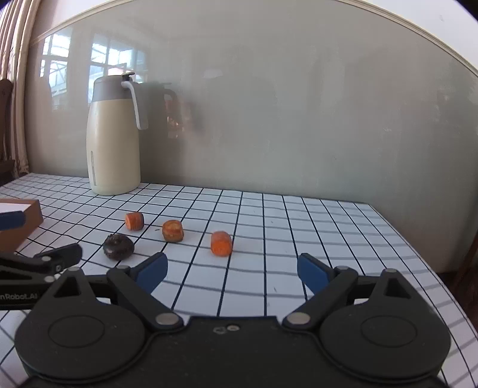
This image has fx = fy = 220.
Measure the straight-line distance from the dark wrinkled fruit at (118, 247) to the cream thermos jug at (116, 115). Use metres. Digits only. 0.302
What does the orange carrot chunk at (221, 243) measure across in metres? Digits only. 0.029
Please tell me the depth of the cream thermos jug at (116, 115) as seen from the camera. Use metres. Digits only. 0.403
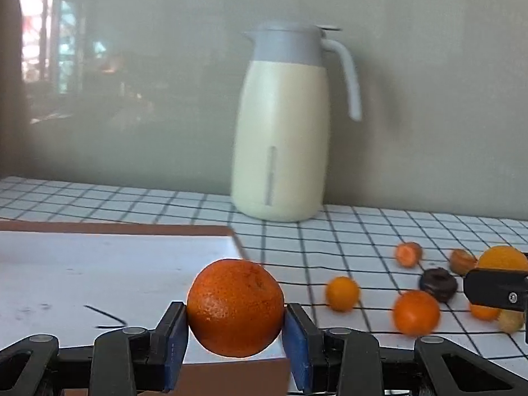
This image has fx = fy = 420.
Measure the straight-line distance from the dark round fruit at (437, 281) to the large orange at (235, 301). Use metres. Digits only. 0.322
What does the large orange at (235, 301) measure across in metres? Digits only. 0.033
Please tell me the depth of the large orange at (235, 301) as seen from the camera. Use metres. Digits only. 0.135
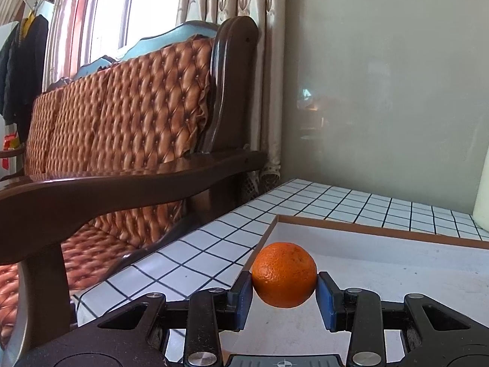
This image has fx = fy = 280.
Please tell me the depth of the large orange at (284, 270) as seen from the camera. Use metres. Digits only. 0.133
